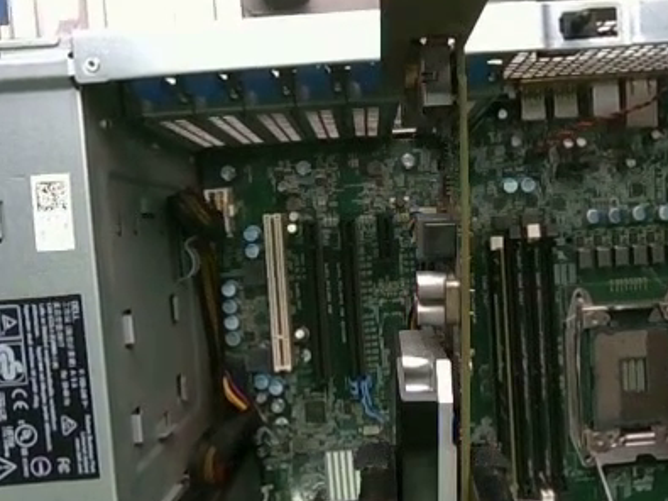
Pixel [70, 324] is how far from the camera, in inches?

Roughly 9.3 inches from the viewpoint.

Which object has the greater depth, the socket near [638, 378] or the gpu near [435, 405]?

The socket is deeper.

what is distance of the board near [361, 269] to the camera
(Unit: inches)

Depth: 14.8 inches.

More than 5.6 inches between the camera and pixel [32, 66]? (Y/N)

Y

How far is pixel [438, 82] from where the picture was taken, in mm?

Estimated at 137 millimetres.

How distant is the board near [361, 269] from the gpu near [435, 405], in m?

0.248 metres or so.

